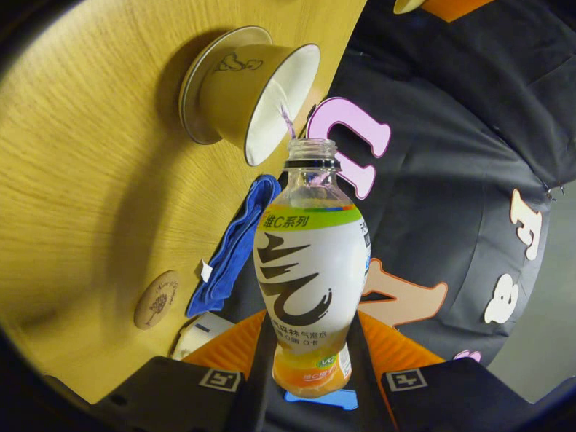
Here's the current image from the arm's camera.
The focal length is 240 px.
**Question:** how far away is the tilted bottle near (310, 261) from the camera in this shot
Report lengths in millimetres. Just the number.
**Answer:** 87

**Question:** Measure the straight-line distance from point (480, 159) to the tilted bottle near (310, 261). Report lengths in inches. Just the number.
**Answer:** 35.6

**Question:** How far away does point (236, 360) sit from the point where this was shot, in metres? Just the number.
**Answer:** 0.083

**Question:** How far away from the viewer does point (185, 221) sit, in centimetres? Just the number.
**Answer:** 22.8

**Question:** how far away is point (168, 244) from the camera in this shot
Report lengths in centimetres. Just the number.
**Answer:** 21.0

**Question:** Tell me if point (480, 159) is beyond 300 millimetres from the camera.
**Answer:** Yes.

